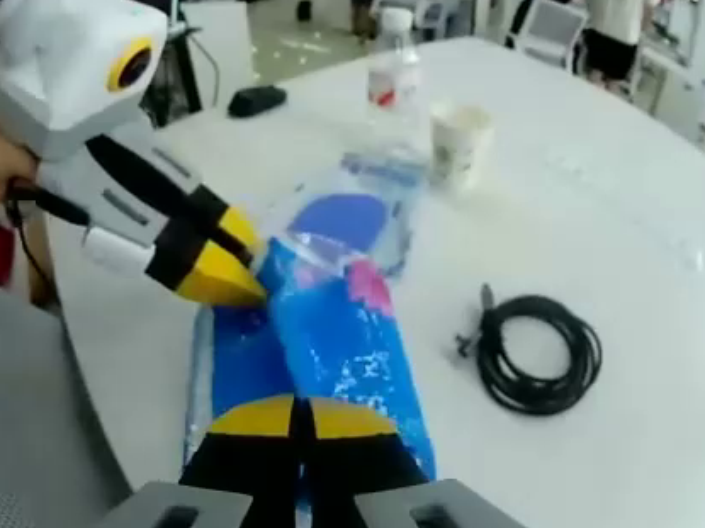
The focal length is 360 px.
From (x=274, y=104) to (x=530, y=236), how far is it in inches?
16.16

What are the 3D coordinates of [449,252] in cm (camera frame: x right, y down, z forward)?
(8.8, -1.0, 31.9)

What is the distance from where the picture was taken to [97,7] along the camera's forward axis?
86mm

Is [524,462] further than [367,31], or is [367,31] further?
[367,31]

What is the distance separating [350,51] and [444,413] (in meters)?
3.563

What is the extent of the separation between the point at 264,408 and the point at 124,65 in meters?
0.137

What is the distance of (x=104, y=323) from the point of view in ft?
0.819

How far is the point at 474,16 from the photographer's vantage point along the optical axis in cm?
273.8

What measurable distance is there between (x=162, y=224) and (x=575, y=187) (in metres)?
0.462

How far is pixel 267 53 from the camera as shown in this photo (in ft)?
10.132

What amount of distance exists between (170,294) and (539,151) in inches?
19.43

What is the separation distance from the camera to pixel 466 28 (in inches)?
109.86

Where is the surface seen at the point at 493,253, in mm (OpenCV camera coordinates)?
(132, -8, 319)

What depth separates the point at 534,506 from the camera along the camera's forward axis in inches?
6.83

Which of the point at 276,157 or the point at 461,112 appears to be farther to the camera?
the point at 276,157

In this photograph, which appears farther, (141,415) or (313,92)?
(313,92)

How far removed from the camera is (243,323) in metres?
0.174

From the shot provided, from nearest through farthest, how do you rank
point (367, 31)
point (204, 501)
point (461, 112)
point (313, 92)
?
point (204, 501), point (461, 112), point (313, 92), point (367, 31)

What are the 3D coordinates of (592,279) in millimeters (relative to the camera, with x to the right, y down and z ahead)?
(239, 19, 300)

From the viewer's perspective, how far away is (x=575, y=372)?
229mm

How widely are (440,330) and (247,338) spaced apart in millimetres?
154

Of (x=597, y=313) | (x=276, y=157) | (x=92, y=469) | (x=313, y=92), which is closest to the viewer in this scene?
(x=92, y=469)

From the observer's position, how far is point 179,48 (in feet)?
2.072
